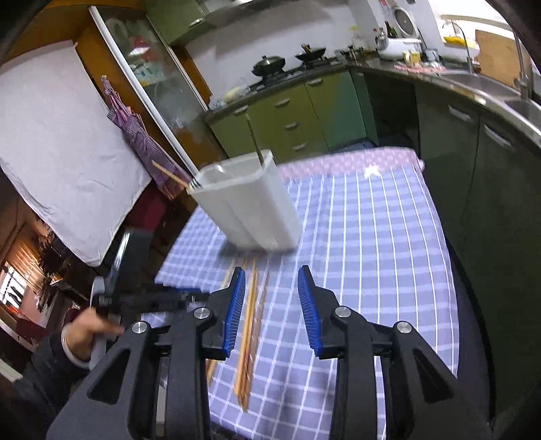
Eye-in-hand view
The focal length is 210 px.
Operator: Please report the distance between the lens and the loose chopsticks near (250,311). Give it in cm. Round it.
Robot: 30
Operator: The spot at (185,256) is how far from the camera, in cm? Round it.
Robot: 48
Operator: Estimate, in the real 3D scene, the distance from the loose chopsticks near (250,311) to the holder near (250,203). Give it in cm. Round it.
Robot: 16
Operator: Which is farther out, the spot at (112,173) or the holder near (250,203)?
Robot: spot at (112,173)
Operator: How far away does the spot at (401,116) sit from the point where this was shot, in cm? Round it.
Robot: 85
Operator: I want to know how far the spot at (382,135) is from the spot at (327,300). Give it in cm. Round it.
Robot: 159
